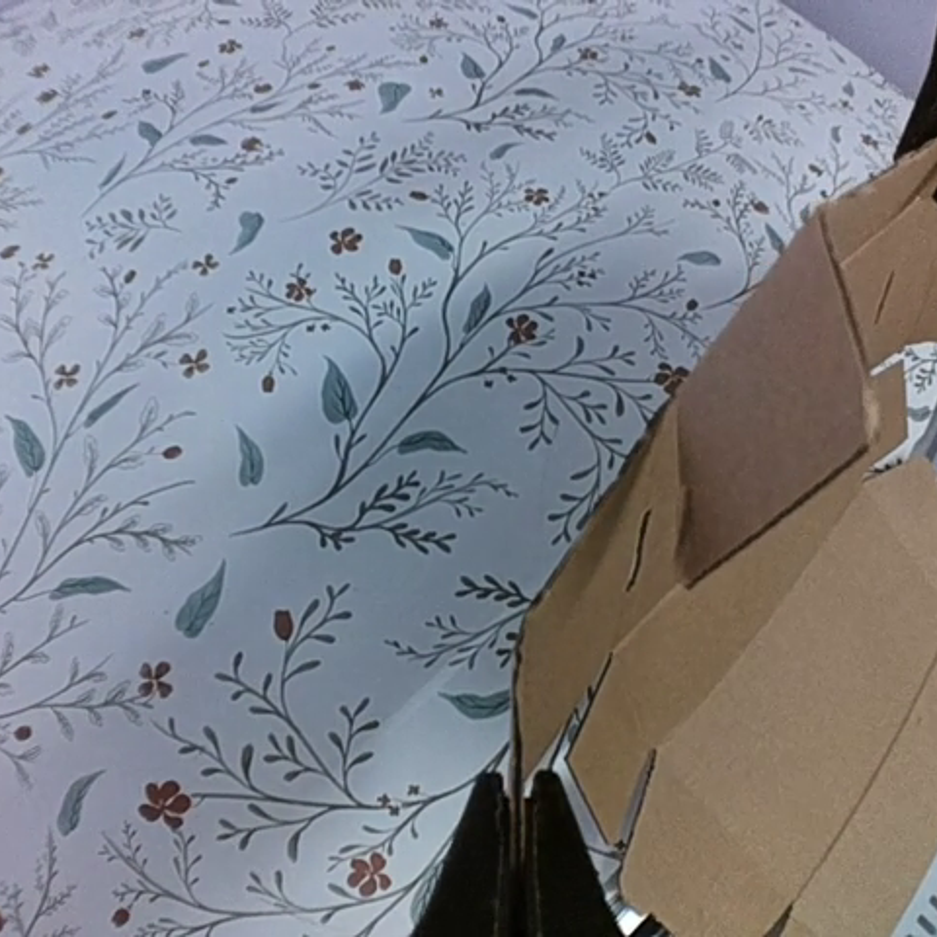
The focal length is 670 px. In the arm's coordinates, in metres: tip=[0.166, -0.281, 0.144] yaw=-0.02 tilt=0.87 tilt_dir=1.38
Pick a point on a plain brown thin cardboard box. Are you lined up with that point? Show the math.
Plain brown thin cardboard box: at (779, 643)
Where the gripper would land if it went straight down: (438, 764)
Offset right in the picture ≈ 0.136 m
Offset up in the picture ≈ 0.044 m
Picture right, in the arm's axes = (cos(yaw), sin(yaw)) = (cos(-0.02), sin(-0.02)) = (1.000, -0.020)
Picture up, in the arm's axes = (-sin(yaw), cos(yaw)) = (0.020, 1.000)
Move = offset right · picture right + offset up · picture up = 0.136 · (1.000, -0.020) + 0.044 · (0.020, 1.000) = (0.137, 0.041) m
Goal = tip + move = (0.166, -0.281) + (0.137, 0.041) = (0.303, -0.240) m
Length of the move = √(0.137² + 0.041²) = 0.143 m
Lined up (within 0.02 m)? 0.143 ≥ 0.02, so no
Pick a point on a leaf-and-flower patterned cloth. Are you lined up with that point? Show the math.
Leaf-and-flower patterned cloth: at (301, 307)
Where the gripper would land if it went straight down: (438, 764)
Offset right in the picture ≈ -0.070 m
Offset up in the picture ≈ 0.188 m
Picture right, in the arm's axes = (cos(yaw), sin(yaw)) = (cos(-0.02), sin(-0.02)) = (1.000, -0.020)
Picture up, in the arm's axes = (-sin(yaw), cos(yaw)) = (0.020, 1.000)
Move = offset right · picture right + offset up · picture up = -0.070 · (1.000, -0.020) + 0.188 · (0.020, 1.000) = (-0.066, 0.189) m
Goal = tip + move = (0.166, -0.281) + (-0.066, 0.189) = (0.100, -0.092) m
Length of the move = √((-0.066)² + 0.189²) = 0.200 m
Lined up (within 0.02 m)? 0.200 ≥ 0.02, so no
